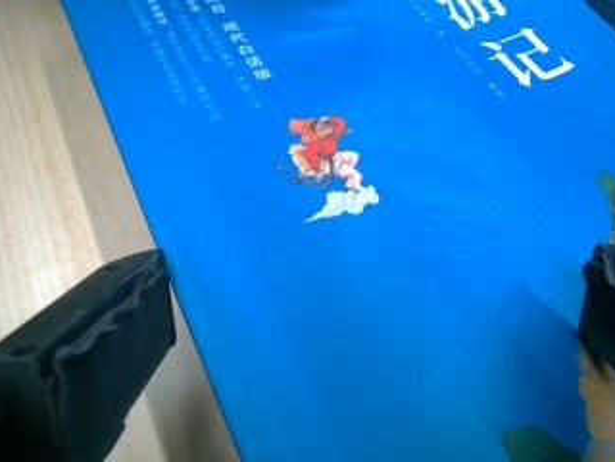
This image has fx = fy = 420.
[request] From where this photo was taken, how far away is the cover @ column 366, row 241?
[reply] 9.5 cm
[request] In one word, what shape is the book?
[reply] Rectangular
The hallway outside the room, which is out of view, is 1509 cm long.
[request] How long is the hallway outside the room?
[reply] The hallway is 1509 cm long.
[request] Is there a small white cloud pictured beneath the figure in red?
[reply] Yes, there is.
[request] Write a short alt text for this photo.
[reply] A blue book with Chinese writing and a small figure on a cloud lies on a pale wooden surface between dark gripper fingers.
